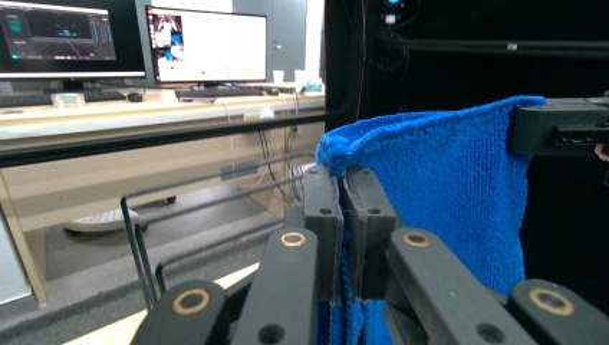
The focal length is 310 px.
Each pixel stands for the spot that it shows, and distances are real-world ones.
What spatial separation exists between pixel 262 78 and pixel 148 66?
610 mm

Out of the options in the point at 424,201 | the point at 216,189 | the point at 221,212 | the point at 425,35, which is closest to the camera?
the point at 424,201

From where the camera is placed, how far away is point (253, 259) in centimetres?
155.1

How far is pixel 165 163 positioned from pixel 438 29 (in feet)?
4.212

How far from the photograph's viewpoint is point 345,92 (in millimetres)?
1476

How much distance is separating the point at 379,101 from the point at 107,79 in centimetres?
131.0

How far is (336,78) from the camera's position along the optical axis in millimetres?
1430

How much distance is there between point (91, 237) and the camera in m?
1.634

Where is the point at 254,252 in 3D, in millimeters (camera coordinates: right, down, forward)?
(-257, 409, 1605)

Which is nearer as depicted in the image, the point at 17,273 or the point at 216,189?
the point at 17,273

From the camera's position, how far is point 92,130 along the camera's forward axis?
3.665ft

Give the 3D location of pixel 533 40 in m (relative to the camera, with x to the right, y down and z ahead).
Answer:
(0.741, -0.427, 1.002)

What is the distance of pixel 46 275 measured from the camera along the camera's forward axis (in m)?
1.375

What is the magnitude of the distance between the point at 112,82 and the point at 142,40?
0.279 meters

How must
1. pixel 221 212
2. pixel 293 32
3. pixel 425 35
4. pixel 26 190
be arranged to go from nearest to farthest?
1. pixel 26 190
2. pixel 425 35
3. pixel 221 212
4. pixel 293 32

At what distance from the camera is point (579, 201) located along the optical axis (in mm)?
964

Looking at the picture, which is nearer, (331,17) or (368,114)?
(331,17)

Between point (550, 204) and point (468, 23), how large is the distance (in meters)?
0.708

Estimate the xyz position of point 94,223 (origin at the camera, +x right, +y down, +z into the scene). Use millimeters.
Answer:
(-1079, 260, 1584)

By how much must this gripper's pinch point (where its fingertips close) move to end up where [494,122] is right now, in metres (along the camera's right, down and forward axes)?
(0.088, -0.033, 0.045)

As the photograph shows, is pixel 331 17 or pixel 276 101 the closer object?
pixel 331 17

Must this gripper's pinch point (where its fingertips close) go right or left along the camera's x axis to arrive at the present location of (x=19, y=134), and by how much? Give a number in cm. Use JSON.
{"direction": "left", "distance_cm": 93.2}

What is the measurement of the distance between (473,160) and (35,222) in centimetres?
148.8

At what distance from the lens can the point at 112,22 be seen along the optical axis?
139.8cm

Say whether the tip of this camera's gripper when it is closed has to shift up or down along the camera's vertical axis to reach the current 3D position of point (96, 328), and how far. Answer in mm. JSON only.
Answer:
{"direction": "down", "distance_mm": 567}

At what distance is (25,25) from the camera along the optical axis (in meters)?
1.238

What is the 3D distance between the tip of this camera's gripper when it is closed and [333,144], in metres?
0.018
